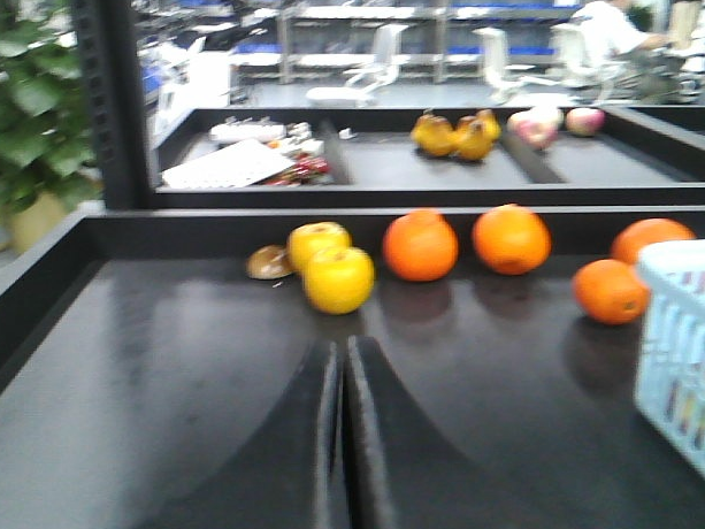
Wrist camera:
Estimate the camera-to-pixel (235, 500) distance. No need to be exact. 66 millimetres.
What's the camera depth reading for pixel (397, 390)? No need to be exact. 96 millimetres.
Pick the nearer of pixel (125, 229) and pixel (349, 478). Pixel (349, 478).
